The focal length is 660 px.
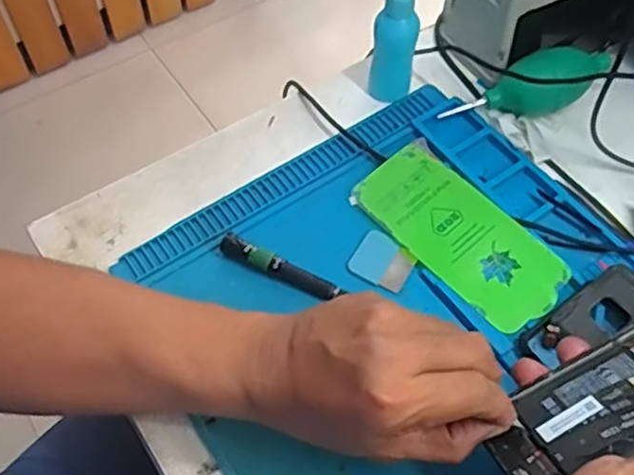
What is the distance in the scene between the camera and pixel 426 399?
0.310 metres

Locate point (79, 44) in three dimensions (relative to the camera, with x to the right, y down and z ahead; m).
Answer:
(-0.590, -0.479, 1.629)

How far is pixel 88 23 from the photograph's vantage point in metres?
1.599

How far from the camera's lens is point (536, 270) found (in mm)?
464

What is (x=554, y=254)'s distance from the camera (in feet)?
1.550

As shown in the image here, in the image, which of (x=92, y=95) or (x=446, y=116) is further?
(x=92, y=95)

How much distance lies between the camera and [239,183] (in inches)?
20.07

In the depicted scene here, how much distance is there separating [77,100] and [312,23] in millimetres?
666

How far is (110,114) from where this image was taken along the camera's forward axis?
1593 mm

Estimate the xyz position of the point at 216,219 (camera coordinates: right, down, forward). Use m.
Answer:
(-0.077, -0.013, 0.501)

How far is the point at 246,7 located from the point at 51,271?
152.4cm

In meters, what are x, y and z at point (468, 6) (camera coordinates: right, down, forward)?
(0.128, -0.195, 0.557)

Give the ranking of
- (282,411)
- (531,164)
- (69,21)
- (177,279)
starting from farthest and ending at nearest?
1. (69,21)
2. (531,164)
3. (177,279)
4. (282,411)

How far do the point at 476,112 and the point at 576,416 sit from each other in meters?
0.276

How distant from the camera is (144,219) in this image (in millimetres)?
493

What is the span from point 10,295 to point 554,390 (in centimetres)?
30.5

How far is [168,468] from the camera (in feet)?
1.308

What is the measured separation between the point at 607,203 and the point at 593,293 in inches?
3.88

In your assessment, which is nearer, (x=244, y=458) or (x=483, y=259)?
(x=244, y=458)

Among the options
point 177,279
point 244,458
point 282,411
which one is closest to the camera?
point 282,411

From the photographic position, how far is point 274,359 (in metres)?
0.349

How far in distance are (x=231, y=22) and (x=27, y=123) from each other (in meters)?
0.585

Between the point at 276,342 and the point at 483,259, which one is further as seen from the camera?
the point at 483,259
